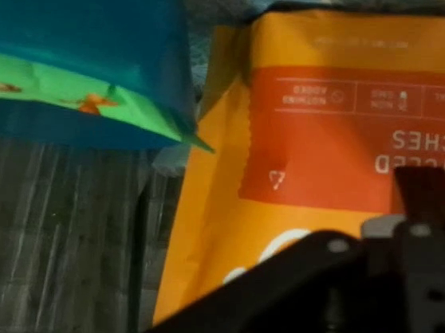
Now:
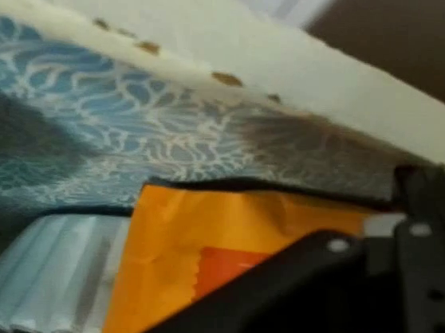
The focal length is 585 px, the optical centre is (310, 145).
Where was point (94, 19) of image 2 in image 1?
out of view
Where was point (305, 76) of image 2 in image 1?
out of view
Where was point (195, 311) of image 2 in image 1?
on the gripper
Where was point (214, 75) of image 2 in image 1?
out of view
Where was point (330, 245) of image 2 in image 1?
on the gripper
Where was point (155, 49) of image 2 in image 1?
out of view
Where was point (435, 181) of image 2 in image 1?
on the gripper
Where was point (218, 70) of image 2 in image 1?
out of view
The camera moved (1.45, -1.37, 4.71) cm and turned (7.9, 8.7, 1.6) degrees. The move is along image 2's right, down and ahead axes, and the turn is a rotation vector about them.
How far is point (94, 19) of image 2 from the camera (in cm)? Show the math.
Same point in image 1: out of view, so can't triangulate
Depth ~ 10.5 cm
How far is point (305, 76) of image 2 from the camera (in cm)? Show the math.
Same point in image 1: out of view, so can't triangulate
Depth ~ 13.9 cm
